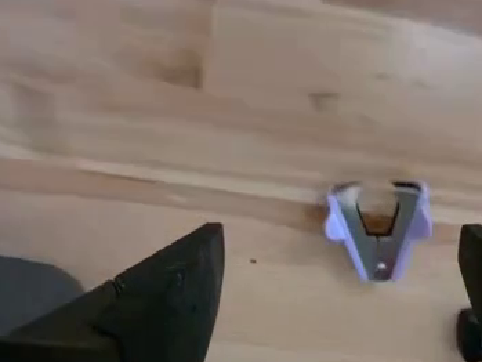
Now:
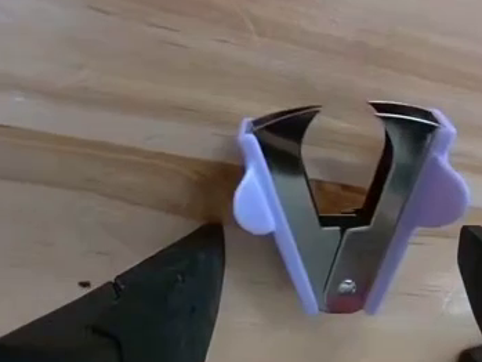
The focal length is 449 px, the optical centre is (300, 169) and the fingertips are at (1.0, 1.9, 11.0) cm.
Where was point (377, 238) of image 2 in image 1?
[395, 244]
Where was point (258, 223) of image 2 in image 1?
[336, 235]
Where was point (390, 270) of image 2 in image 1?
[403, 260]
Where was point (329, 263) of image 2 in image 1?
[372, 254]
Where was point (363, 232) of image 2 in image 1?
[388, 242]
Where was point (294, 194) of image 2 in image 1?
[354, 221]
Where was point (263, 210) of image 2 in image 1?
[338, 229]
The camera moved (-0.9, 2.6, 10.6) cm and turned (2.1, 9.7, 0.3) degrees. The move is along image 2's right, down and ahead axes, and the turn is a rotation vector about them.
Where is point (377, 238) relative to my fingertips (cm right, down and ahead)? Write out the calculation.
Match in image 1: (395, 244)
Lens distortion: small
With the camera's turn undone = (395, 244) rotated by (-2.1, -9.7, -0.3) degrees = (318, 259)
Disparity in x = 318 − 377 = -59 px
Pixels from centre = 318 − 300 = 18 px
Depth = (focal length × move right − pixels from centre × move ahead) ÷ disparity = (449 × (-0.9) − 18 × 10.6) ÷ (-59) = (-404.1 − 190.8) ÷ (-59) = -594.9 ÷ (-59) = 10.1 cm
Right of the camera = (x − centre x) × depth ÷ focal length = (377 − 300) × 10.1 ÷ 449 = 1.7 cm
Down from the camera = (y − centre y) × depth ÷ focal length = (238 − 169) × 10.1 ÷ 449 = 1.6 cm
Offset = (right, down, depth) − fingertips = (1.7, 1.6, 10.1) − (1.0, 1.9, 11.0) = (0.7, -0.3, -0.9) cm
Between the fingers? yes
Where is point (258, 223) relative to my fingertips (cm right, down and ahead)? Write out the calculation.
Match in image 1: (336, 235)
Lens distortion: small
With the camera's turn undone = (336, 235) rotated by (-2.1, -9.7, -0.3) degrees = (260, 252)
Disparity in y = 252 − 223 = 29 px
Pixels from centre = 252 − 169 = 83 px
Depth = (focal length × move down − pixels from centre × move ahead) ÷ disparity = (449 × 2.6 − 83 × 10.6) ÷ 29 = (1167.4 − 879.8) ÷ 29 = 287.6 ÷ 29 = 9.9 cm
Right of the camera = (x − centre x) × depth ÷ focal length = (258 − 300) × 9.9 ÷ 449 = -0.9 cm
Down from the camera = (y − centre y) × depth ÷ focal length = (223 − 169) × 9.9 ÷ 449 = 1.2 cm
Offset = (right, down, depth) − fingertips = (-0.9, 1.2, 9.9) − (1.0, 1.9, 11.0) = (-1.9, -0.7, -1.1) cm
Between the fingers? maybe
